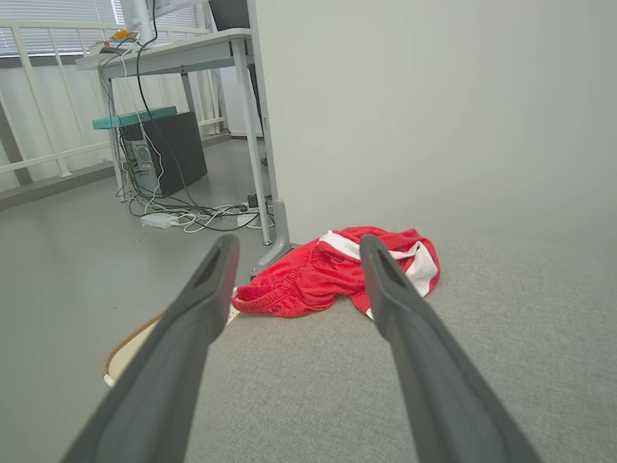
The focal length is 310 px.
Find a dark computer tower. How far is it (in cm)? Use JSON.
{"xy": [177, 126], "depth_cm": 190.5}
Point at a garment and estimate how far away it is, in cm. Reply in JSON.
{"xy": [297, 288], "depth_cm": 37.3}
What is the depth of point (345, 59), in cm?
75.5
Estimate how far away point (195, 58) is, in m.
1.182
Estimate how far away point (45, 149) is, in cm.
222.8
